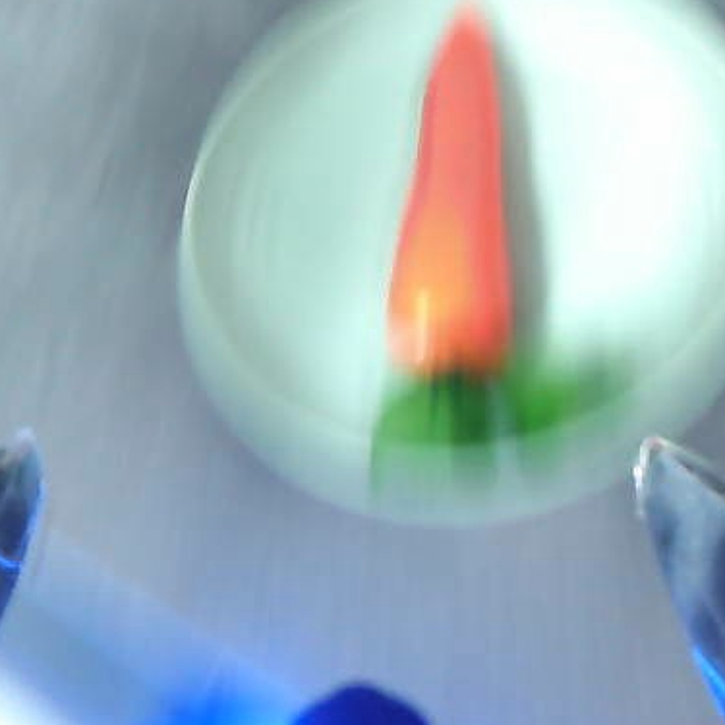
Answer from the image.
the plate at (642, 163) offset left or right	Right: 9.9 centimeters.
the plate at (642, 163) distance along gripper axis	17.1 centimeters.
